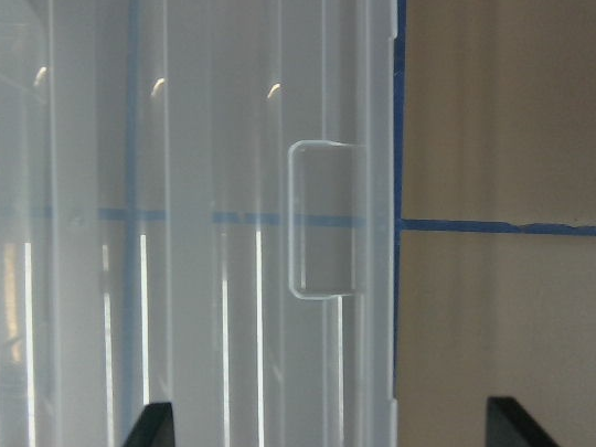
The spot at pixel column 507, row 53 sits 0.46 m from the camera.
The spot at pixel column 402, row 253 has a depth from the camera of 0.46 m.
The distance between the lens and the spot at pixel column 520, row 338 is 0.47 m.
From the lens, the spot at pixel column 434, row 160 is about 0.46 m away.
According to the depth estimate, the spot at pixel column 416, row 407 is 0.46 m from the camera.
